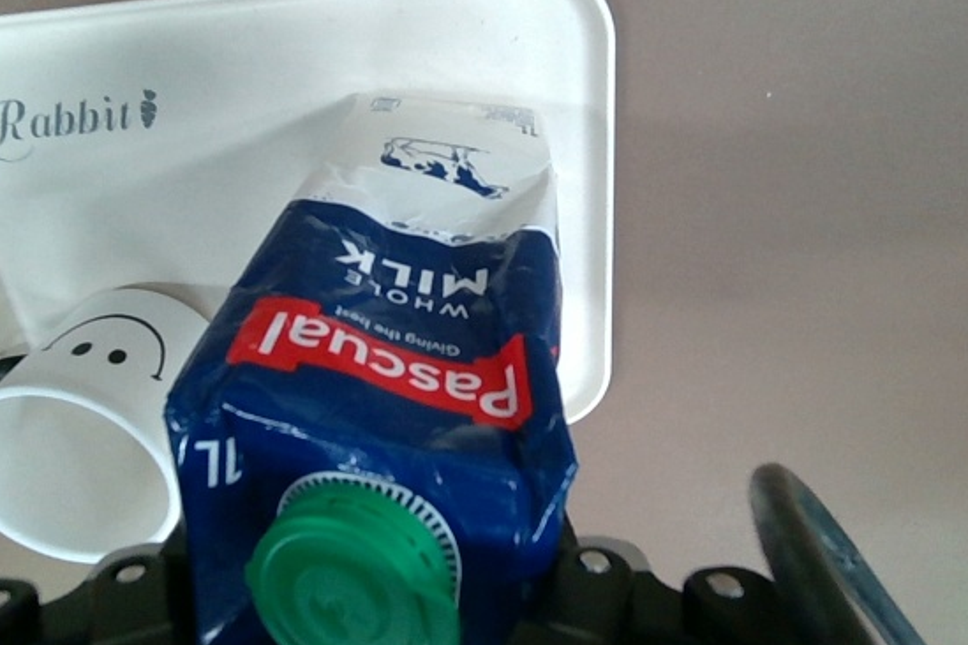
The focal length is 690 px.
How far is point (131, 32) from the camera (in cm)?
27.8
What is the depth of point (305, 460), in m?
0.11
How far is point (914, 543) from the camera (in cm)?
37.1
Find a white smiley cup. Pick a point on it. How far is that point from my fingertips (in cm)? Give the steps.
Where the fingertips would meet: pixel (380, 494), depth: about 16.4 cm
White smiley cup: pixel (59, 453), depth: about 30.7 cm
Ahead = object depth - fingertip depth = 30.7 - 16.4 = 14.3 cm
Right of the fingertips: about -15.6 cm
Down from the fingertips: about 3.5 cm
Straight-line distance = sqrt(ahead^2 + right^2 + down^2) = sqrt(14.3^2 + (-15.6)^2 + 3.5^2) = 21.4 cm
